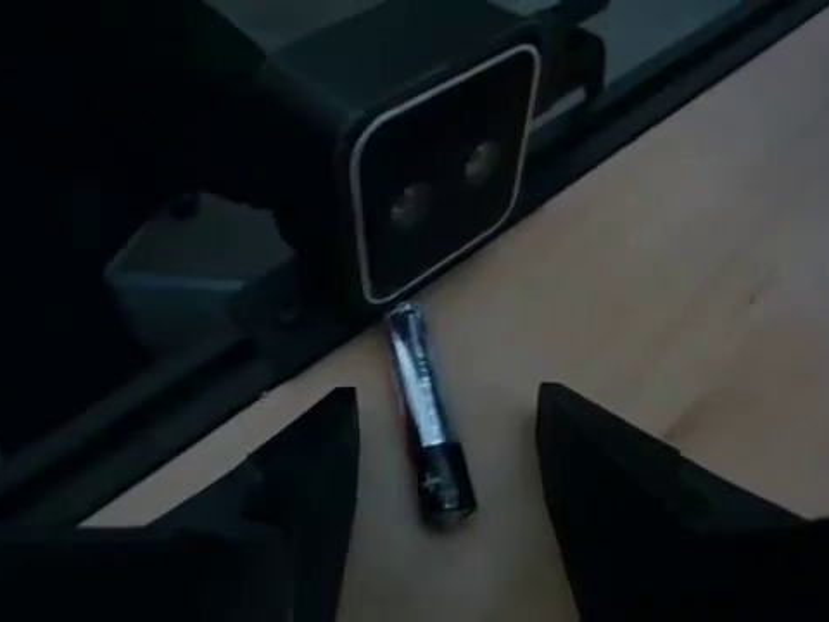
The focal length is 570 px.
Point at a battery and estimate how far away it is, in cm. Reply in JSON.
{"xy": [448, 498], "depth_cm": 9.9}
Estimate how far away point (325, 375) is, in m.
0.116
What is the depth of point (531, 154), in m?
0.150
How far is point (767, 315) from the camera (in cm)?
12.4
